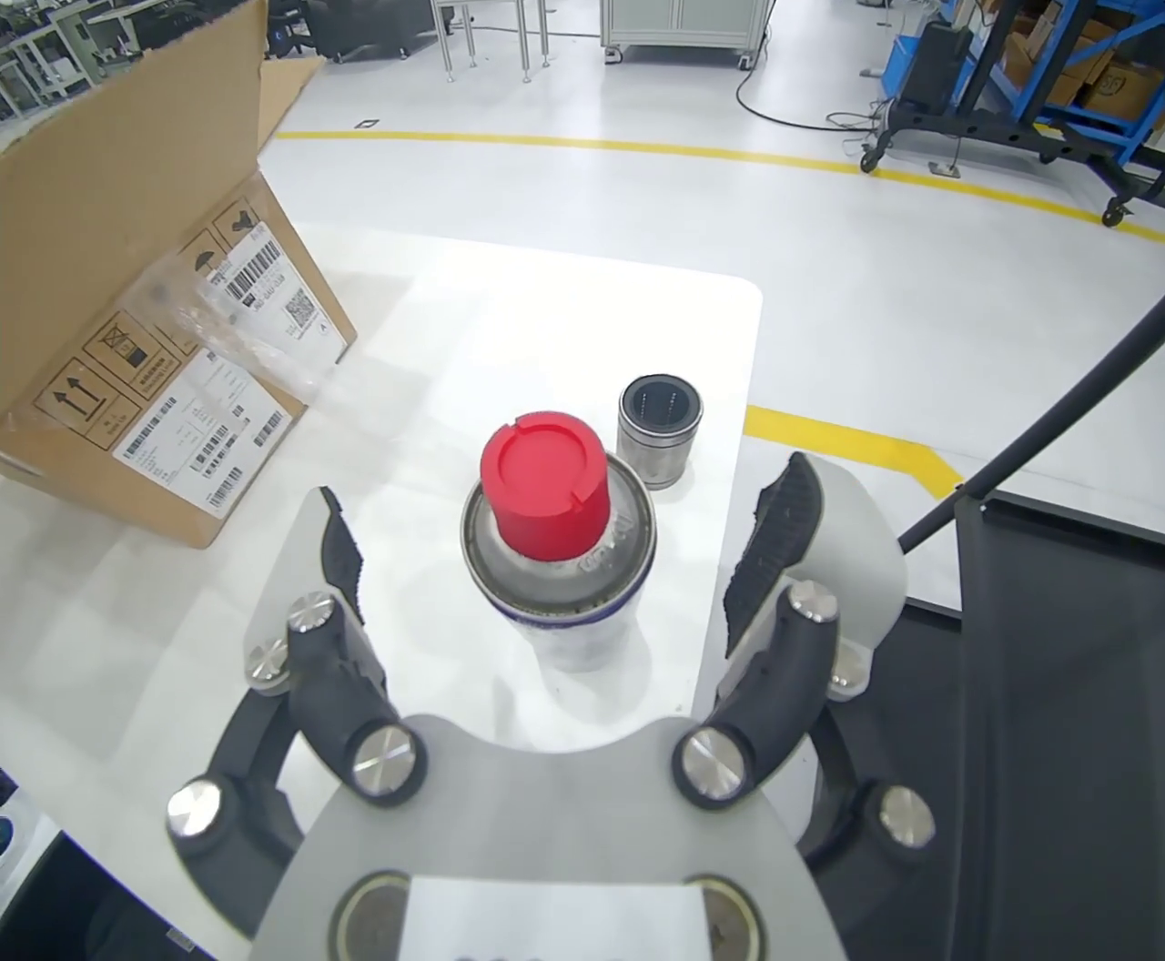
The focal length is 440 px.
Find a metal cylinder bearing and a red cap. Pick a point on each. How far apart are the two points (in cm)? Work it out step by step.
Metal cylinder bearing: at (659, 429), depth ≈ 26.5 cm
Red cap: at (556, 539), depth ≈ 11.4 cm
Offset across the image ≈ 7.3 cm
Depth offset = 26.5 - 11.4 = 15.1 cm
Distance = √(offset across the image² + depth offset²) = √(7.3² + 15.1²) = 16.8 cm
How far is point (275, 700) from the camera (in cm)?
7.8
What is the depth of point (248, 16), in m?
0.195
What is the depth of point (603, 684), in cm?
25.7
